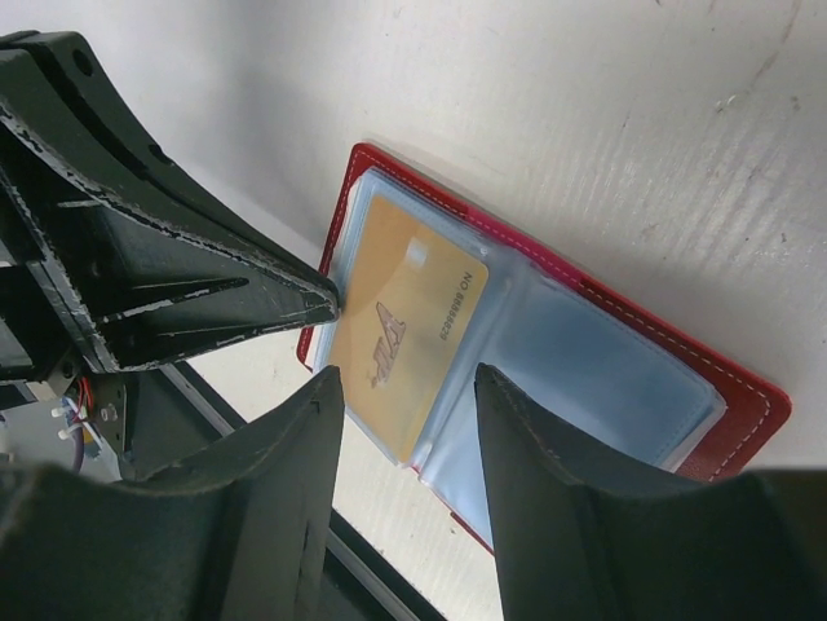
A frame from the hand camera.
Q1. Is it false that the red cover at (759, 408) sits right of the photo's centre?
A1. no

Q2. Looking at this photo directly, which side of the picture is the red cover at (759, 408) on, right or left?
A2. right

